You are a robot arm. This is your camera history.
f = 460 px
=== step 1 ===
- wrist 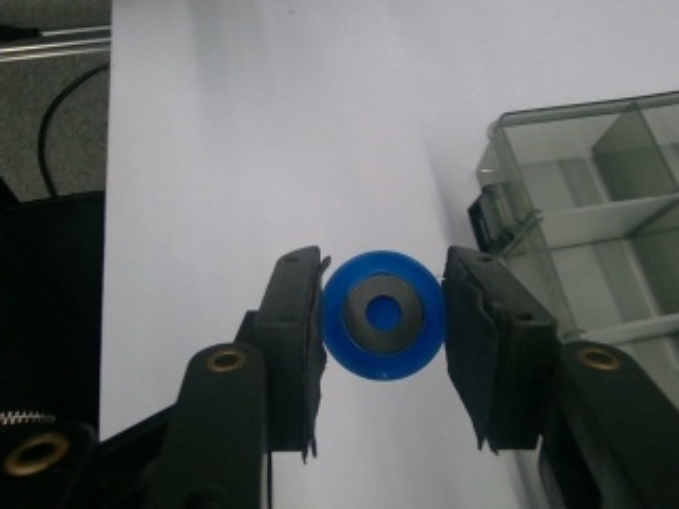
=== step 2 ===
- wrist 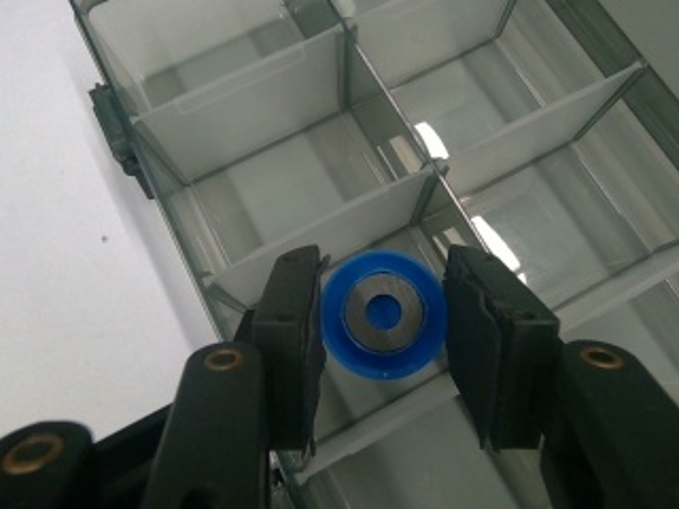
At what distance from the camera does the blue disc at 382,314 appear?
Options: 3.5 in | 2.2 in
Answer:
3.5 in
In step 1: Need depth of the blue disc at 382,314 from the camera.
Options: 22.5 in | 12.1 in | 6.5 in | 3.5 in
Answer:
3.5 in
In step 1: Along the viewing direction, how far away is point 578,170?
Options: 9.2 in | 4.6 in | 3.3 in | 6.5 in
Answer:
9.2 in
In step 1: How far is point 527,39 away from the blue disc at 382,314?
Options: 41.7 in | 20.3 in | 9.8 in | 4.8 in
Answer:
9.8 in
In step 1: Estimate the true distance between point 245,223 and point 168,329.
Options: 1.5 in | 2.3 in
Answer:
2.3 in
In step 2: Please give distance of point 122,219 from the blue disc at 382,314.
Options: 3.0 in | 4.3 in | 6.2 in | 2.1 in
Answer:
4.3 in
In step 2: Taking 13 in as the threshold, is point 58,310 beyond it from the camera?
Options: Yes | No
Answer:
No
